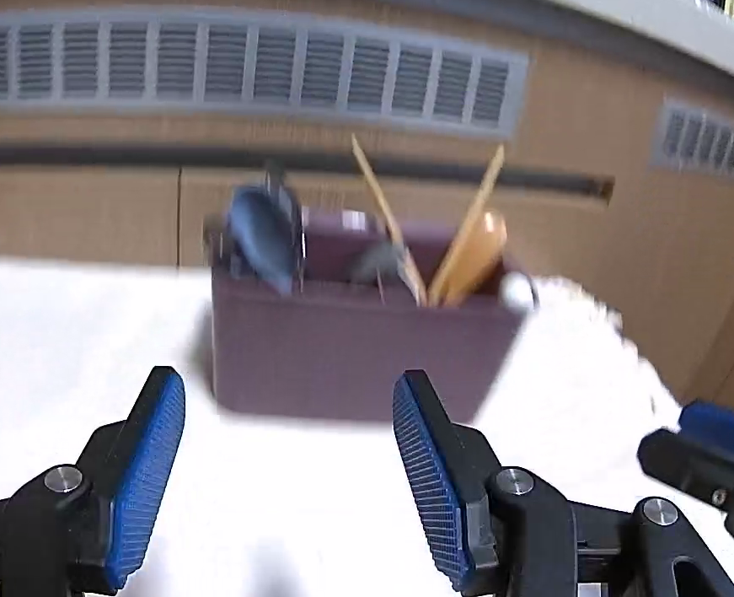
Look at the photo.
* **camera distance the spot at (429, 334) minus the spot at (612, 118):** -7.0 inches.
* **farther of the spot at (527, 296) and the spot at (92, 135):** The spot at (92, 135).
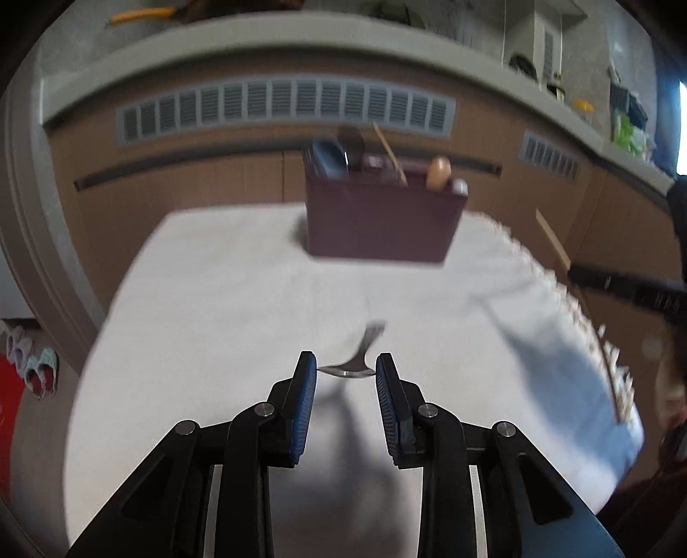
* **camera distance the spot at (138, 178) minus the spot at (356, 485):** 7.6 inches.
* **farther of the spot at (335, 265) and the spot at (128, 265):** The spot at (128, 265).
